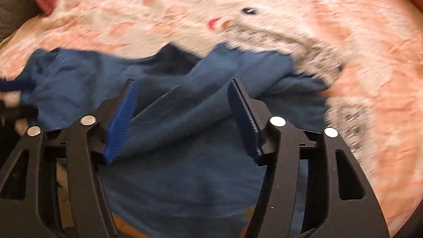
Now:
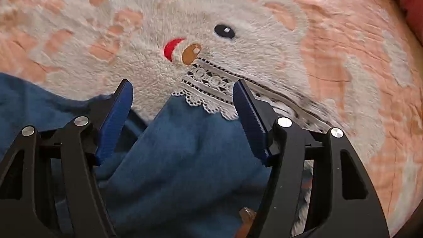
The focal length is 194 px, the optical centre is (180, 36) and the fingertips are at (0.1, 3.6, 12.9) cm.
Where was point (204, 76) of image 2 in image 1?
[238, 33]
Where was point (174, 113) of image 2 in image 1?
[219, 52]
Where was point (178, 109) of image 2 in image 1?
[221, 50]
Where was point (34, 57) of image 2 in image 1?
[100, 41]
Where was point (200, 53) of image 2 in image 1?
[233, 23]
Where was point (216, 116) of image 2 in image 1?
[248, 52]
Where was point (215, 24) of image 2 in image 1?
[241, 8]
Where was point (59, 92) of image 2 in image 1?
[129, 57]
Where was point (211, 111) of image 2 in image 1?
[245, 50]
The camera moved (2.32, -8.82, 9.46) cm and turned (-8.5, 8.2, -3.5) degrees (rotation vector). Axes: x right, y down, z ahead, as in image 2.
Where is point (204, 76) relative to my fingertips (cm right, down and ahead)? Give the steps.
Match in image 1: (238, 33)
Lens distortion: small
Without the rotation = (238, 33) rotated by (8.5, -8.2, 3.5) degrees = (210, 7)
Parallax in y = 7 - 76 = -69 px
Pixels from centre = 7 - 36 = -29 px
Depth = (focal length * move down - pixels from centre * move ahead) / parallax = (194 * (-8.82) - (-29) * 9.46) / (-69) = (-1711.08 - (-274.34)) / (-69) = -1436.74 / (-69) = 20.8 cm
Right of the camera = (x - centre x) * depth / focal length = (204 - 180) * 20.8 / 194 = 2.6 cm
Down from the camera = (y - centre y) * depth / focal length = (76 - 36) * 20.8 / 194 = 4.3 cm
From the fingertips = (right, down, depth) - fingertips = (2.6, 4.3, 20.8) - (0.1, 3.6, 12.9) = (2.5, 0.7, 7.9) cm
Between the fingers? no
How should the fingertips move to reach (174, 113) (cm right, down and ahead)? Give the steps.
Match in image 1: (219, 52)
Lens distortion: small
Without the rotation = (219, 52) rotated by (8.5, -8.2, 3.5) degrees = (191, 25)
Parallax in y = 25 - 113 = -88 px
Pixels from centre = 25 - 36 = -11 px
Depth = (focal length * move down - pixels from centre * move ahead) / parallax = (194 * (-8.82) - (-11) * 9.46) / (-88) = (-1711.08 - (-104.06)) / (-88) = -1607.02 / (-88) = 18.3 cm
Right of the camera ~ -0.7 cm
Down from the camera ~ 7.7 cm
From the fingertips = (right, down, depth) - fingertips = (-0.7, 7.7, 18.3) - (0.1, 3.6, 12.9) = (-0.8, 4.1, 5.4) cm
Between the fingers? no
